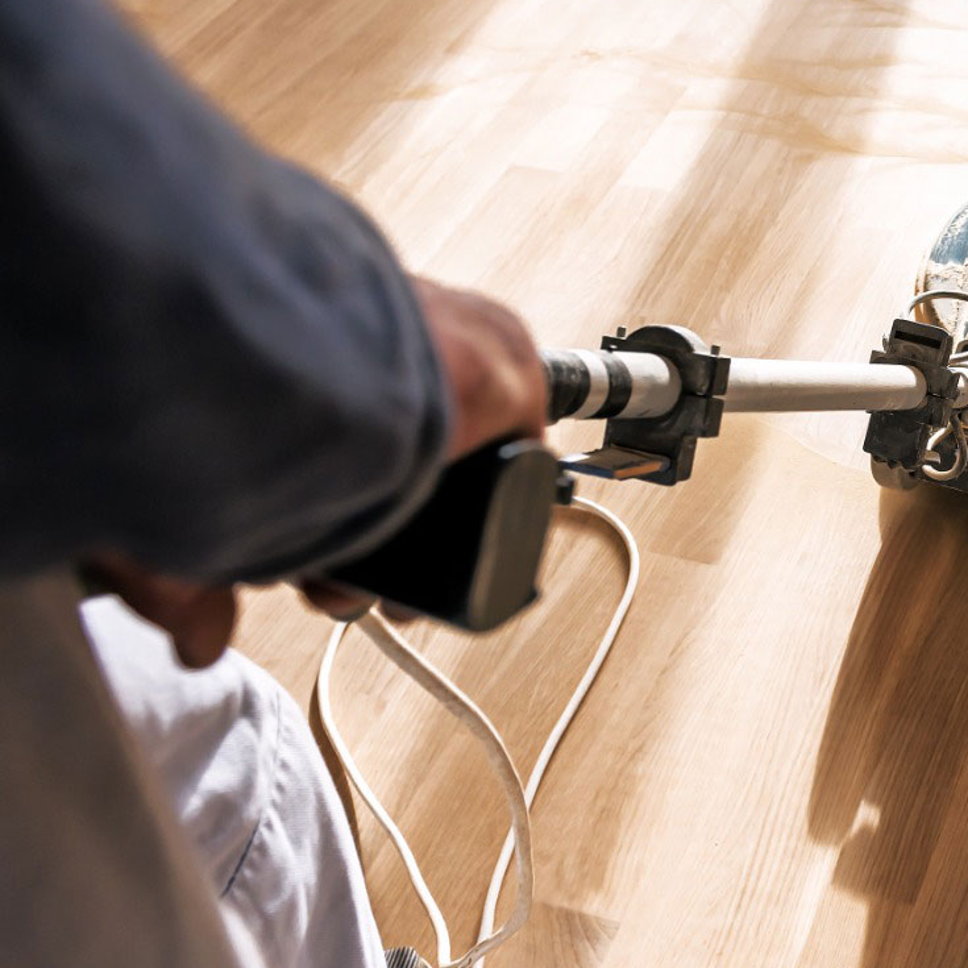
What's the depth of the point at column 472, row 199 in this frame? Depth: 2.7 m.
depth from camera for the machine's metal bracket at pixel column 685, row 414 Roughly 1.5 m from the viewpoint.
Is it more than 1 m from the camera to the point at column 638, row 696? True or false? True
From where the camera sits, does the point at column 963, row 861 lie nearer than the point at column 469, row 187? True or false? True
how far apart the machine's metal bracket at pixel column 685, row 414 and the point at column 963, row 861 I get 0.6 m.
